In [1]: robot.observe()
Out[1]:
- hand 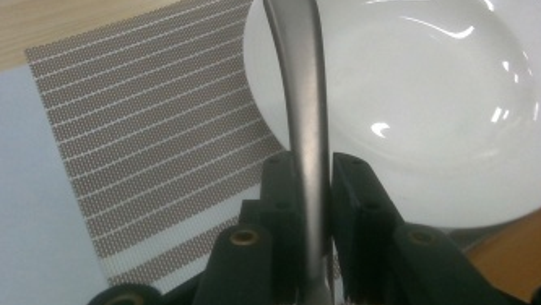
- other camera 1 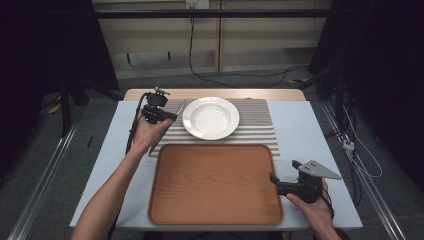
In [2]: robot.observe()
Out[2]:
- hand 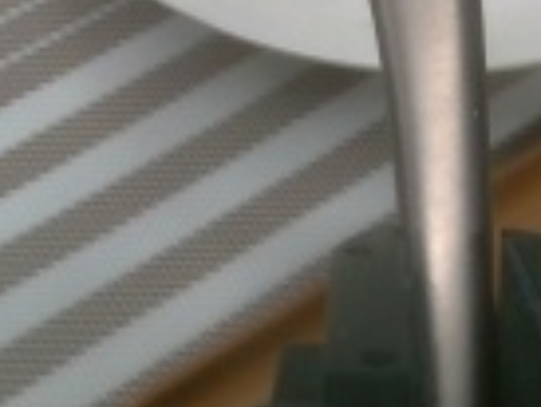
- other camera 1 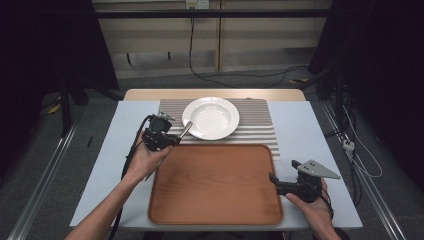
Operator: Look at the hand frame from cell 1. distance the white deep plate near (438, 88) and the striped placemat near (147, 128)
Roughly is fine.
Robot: approximately 19 cm
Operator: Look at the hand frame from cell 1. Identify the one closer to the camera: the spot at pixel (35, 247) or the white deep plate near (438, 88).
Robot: the spot at pixel (35, 247)
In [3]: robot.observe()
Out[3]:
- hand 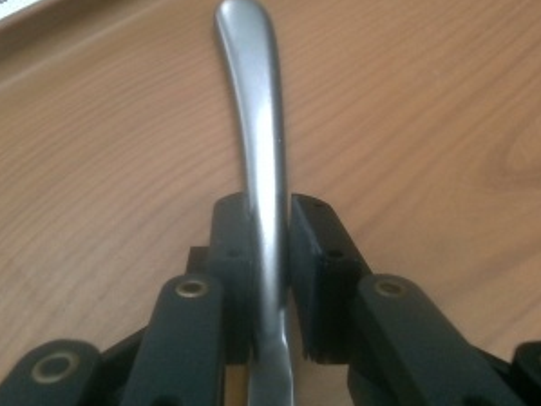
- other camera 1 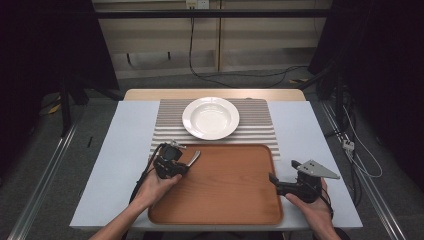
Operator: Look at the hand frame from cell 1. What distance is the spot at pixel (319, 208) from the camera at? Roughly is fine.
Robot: approximately 9 cm
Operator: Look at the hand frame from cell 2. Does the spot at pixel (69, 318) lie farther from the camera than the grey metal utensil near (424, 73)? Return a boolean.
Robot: true
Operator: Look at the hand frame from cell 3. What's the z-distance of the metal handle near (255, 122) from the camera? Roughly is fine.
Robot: approximately 10 cm
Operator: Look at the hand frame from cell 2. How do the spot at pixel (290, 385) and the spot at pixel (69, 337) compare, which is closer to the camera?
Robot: the spot at pixel (290, 385)
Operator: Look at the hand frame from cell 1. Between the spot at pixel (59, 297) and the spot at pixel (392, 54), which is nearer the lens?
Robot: the spot at pixel (59, 297)
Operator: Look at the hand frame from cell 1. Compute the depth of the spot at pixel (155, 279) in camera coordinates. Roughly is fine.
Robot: approximately 18 cm
